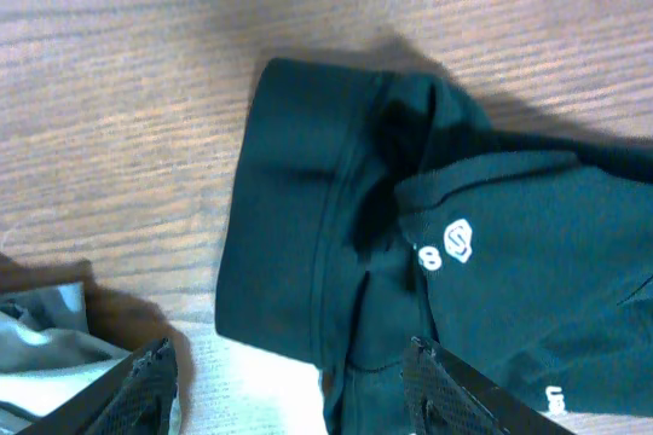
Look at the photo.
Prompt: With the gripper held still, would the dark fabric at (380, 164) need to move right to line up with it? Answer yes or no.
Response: no

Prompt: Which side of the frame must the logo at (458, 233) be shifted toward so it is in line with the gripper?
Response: left

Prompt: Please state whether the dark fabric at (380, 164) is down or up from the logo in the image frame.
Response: up

